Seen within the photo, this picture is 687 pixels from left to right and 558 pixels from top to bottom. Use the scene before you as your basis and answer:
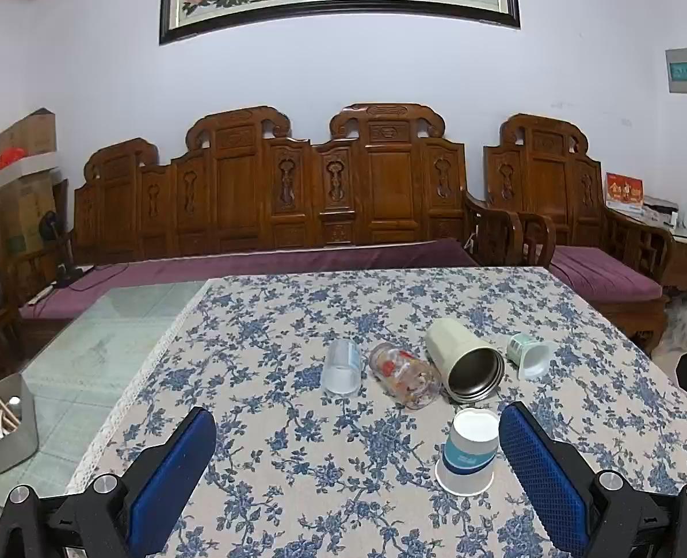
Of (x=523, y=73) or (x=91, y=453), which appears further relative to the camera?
(x=523, y=73)

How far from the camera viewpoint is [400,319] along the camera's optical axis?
27.77 inches

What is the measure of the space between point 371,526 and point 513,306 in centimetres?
59.7

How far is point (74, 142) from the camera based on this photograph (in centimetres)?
152.7

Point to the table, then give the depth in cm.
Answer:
(302, 493), 34.1 cm

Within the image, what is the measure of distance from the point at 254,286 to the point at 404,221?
884mm

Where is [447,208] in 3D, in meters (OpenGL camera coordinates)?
(0.473, 0.328, -1.549)

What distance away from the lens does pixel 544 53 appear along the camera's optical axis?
4.363ft

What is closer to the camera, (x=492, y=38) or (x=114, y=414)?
(x=114, y=414)

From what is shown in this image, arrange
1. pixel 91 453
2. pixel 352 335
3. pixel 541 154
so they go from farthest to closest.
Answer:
pixel 541 154 > pixel 352 335 > pixel 91 453

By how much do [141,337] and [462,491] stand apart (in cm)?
69.1

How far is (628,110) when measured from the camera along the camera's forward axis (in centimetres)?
135.9

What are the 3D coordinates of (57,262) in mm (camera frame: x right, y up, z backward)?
(-1545, 127, -1446)

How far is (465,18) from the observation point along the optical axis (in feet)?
4.27

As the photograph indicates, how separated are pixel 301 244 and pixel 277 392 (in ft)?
3.71

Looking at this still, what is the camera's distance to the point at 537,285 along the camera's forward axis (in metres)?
0.83

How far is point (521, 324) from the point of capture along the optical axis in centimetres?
65.4

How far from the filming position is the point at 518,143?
1497mm
